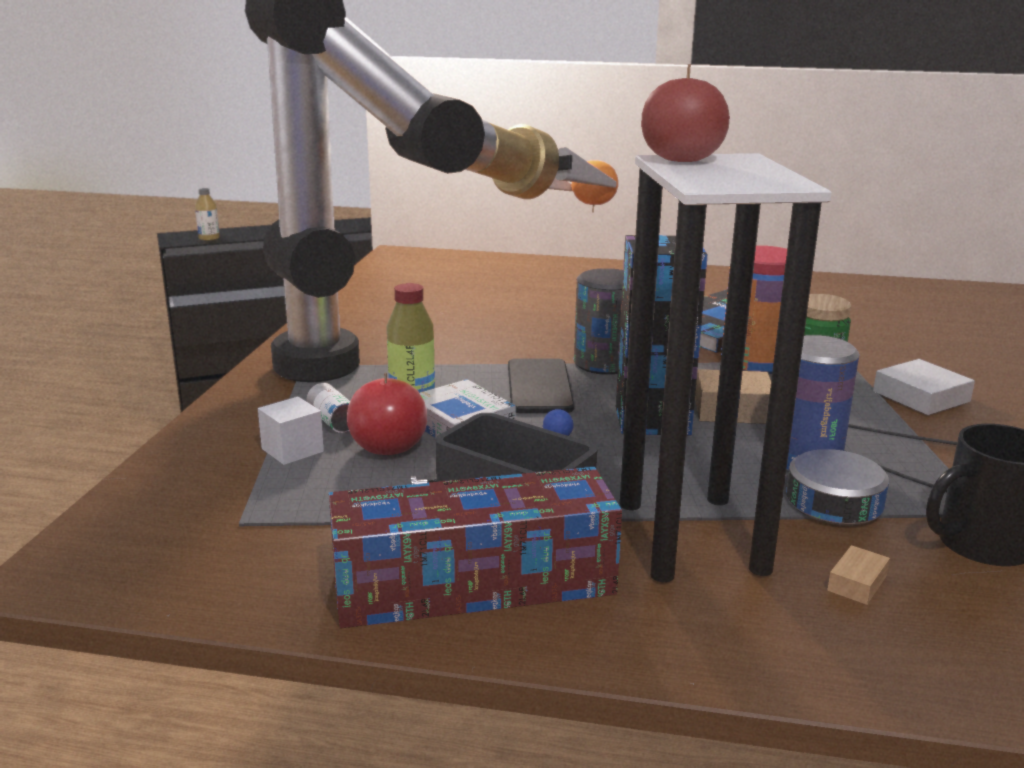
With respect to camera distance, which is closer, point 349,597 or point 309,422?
point 349,597

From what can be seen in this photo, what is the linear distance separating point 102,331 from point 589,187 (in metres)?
3.068

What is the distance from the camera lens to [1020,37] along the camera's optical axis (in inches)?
137.83

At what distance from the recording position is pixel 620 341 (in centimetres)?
104.9

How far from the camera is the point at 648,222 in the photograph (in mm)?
786

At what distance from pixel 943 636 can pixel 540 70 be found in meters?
1.086

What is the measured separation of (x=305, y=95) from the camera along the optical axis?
41.04 inches

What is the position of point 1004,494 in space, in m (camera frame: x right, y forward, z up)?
(0.391, 0.794, -0.088)

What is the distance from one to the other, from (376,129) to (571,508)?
1.051 m

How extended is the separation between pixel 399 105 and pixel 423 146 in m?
0.052

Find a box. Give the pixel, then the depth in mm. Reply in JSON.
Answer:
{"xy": [923, 386], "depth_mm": 1086}

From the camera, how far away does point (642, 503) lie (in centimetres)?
90.0

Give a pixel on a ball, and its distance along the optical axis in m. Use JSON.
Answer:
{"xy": [558, 422], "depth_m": 0.997}

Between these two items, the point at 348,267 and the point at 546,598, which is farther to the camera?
the point at 348,267

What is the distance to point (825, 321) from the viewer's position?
1.113 meters

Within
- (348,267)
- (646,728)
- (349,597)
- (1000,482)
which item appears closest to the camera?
(646,728)

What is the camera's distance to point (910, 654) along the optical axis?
2.338 feet

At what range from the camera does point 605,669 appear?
2.278 feet

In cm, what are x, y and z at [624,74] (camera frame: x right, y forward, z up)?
(17.1, 152.3, 47.1)
